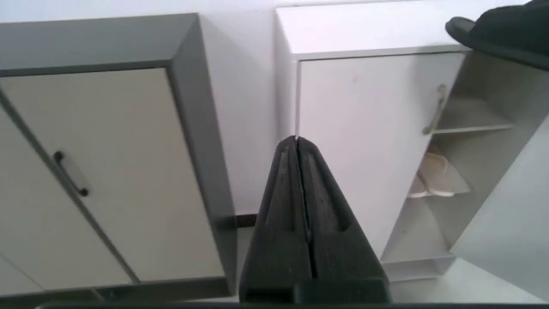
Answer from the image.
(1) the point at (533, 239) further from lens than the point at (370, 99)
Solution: yes
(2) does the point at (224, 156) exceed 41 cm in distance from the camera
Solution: yes
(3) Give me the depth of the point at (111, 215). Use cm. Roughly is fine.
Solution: Its depth is about 60 cm.
